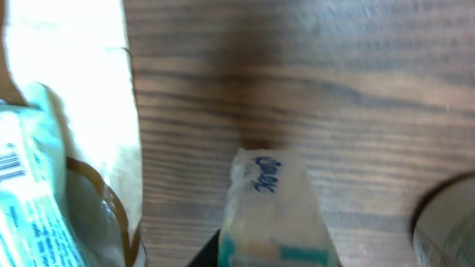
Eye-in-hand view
What offset, measured in the gripper's frame, separates the fingertips from the barcode at 8,169, in mm? Return JSON. Positive means right and down and forward.
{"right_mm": -97, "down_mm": -18, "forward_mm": 18}

